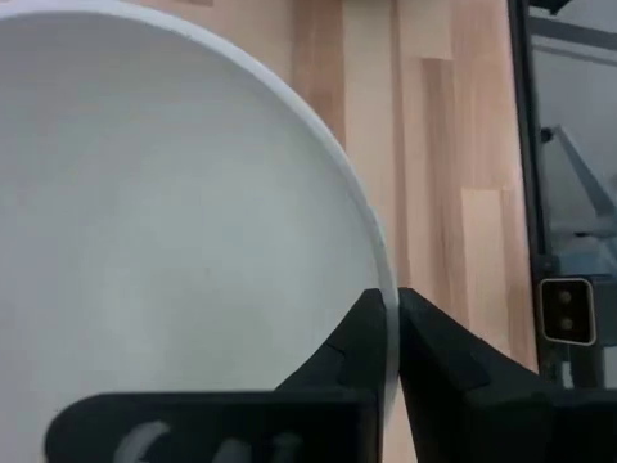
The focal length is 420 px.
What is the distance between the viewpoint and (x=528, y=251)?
30.0 centimetres

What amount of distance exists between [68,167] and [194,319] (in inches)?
2.36

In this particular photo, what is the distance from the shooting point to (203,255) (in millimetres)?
140

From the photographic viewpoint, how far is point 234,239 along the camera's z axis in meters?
0.14

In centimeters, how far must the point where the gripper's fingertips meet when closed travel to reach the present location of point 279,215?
4.3

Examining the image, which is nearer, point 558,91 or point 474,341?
point 474,341

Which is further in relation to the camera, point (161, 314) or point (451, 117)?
point (451, 117)

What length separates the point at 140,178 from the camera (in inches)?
5.19

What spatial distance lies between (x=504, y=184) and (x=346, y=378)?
0.951 feet

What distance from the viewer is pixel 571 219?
1.27 metres

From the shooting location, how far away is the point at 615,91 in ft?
4.57

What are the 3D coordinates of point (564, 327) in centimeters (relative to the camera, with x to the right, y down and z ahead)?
(17.2, 6.4, 26.2)

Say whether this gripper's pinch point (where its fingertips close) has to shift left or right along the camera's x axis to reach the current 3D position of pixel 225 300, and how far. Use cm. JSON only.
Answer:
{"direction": "left", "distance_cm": 4.8}

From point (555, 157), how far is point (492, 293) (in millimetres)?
1252

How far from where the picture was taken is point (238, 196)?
0.13 m

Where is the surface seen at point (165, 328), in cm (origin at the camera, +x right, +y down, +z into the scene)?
(-4.8, 3.3, 14.6)

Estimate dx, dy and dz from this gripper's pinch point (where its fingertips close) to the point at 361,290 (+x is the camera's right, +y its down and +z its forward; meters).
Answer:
(-0.006, -0.004, 0.009)

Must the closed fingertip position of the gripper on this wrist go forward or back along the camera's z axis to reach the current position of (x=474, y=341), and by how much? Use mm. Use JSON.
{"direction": "back", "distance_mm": 36}

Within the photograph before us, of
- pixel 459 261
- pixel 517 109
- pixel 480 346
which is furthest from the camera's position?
pixel 517 109

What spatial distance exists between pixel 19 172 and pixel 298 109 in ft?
0.28

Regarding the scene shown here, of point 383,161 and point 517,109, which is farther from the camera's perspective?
point 517,109

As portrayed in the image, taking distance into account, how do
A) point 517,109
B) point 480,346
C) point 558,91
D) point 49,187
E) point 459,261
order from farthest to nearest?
point 558,91 > point 517,109 > point 459,261 > point 49,187 > point 480,346

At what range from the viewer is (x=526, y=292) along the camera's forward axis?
0.966ft

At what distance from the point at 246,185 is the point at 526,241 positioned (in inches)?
10.03

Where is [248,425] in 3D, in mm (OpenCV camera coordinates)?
(-5, 17, 36)

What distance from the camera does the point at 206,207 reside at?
133mm

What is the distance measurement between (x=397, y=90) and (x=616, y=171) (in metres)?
1.44
